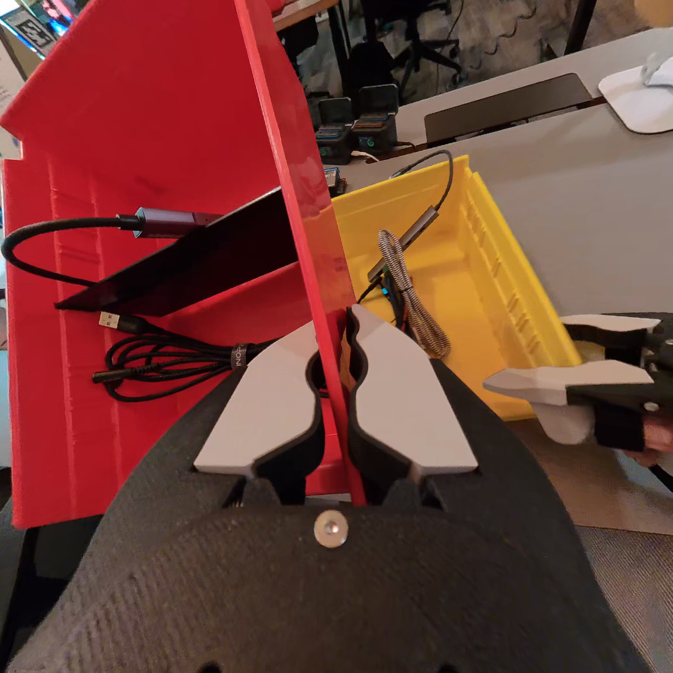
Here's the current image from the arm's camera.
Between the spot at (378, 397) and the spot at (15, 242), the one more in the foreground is the spot at (378, 397).
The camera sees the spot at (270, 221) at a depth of 15.9 cm.
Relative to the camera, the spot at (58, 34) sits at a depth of 206.7 cm.
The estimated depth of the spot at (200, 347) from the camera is 21.8 cm.
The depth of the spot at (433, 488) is 6.0 cm.
